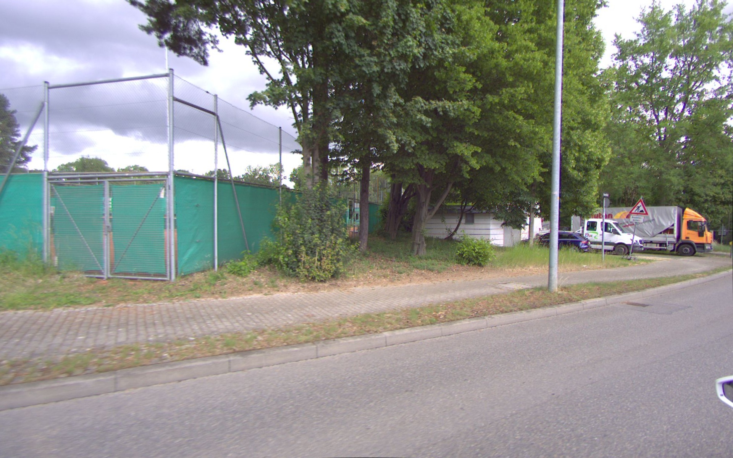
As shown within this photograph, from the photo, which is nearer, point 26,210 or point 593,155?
point 26,210

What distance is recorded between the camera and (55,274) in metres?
7.71

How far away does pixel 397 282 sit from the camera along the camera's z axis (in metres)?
8.85

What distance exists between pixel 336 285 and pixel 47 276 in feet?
19.2

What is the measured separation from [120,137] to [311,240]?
4257 millimetres

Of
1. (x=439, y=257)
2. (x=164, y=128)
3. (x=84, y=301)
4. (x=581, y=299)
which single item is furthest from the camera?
(x=439, y=257)

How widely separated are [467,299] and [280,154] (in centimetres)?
789

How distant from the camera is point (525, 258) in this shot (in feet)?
42.0

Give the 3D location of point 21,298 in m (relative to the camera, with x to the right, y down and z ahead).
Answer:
(-5.30, 0.97, 5.73)

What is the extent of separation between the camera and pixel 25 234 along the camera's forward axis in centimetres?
818

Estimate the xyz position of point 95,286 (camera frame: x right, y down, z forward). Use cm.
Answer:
(-498, 95, 684)

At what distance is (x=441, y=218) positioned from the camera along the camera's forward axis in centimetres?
2459

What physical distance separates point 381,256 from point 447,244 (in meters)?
5.87

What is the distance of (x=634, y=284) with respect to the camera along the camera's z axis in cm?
972

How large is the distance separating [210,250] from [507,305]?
659 centimetres

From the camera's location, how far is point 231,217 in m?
9.73

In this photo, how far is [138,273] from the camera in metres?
8.34

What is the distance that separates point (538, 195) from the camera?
19.1m

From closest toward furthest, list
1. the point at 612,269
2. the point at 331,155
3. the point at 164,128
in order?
1. the point at 164,128
2. the point at 331,155
3. the point at 612,269

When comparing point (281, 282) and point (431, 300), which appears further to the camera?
point (281, 282)

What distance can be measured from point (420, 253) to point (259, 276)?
608cm

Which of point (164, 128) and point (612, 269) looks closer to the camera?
point (164, 128)

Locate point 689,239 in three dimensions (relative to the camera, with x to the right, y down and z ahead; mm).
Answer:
(23207, 568, 27277)
